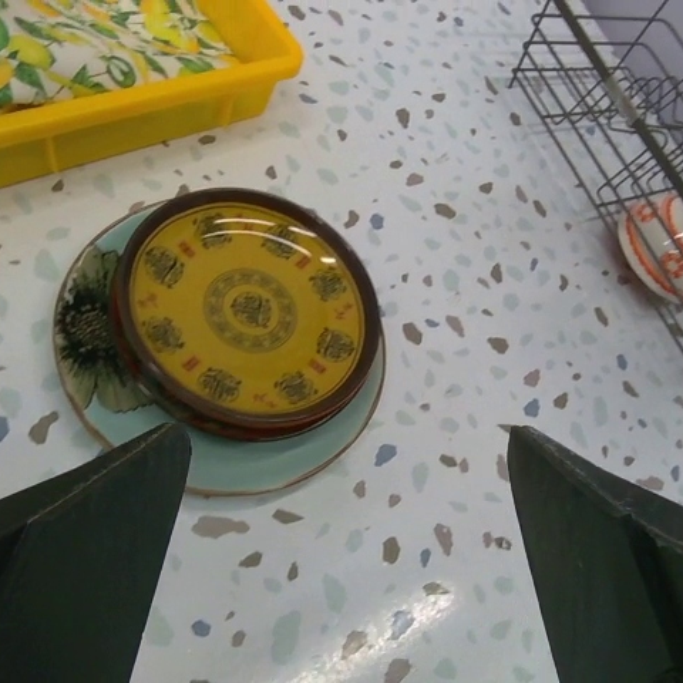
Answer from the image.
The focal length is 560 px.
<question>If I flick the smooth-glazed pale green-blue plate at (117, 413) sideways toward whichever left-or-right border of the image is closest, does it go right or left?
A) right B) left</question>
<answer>B) left</answer>
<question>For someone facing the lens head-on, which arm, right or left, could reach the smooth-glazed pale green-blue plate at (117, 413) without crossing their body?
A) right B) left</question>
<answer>A) right</answer>
